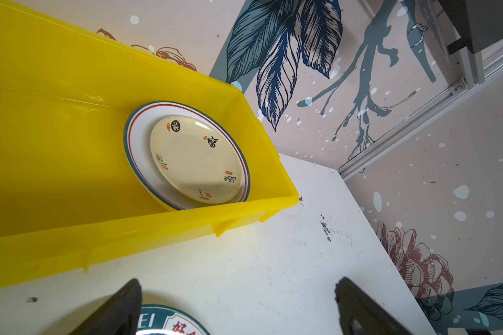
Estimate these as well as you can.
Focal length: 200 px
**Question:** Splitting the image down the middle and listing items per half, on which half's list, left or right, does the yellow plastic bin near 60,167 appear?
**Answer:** Left

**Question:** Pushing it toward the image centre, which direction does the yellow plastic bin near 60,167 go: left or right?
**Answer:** Right

